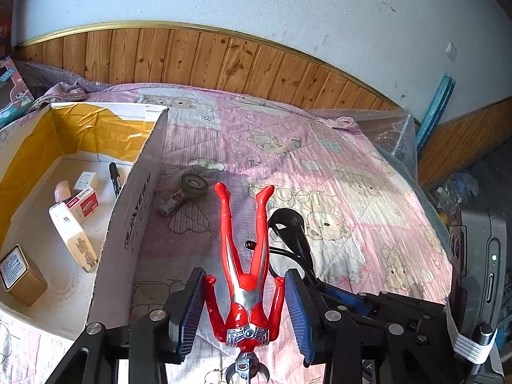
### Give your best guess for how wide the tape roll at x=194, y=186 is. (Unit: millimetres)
46

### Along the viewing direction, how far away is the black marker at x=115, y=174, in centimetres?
30.5

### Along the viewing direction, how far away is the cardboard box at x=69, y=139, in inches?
10.9

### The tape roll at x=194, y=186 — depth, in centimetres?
34.7

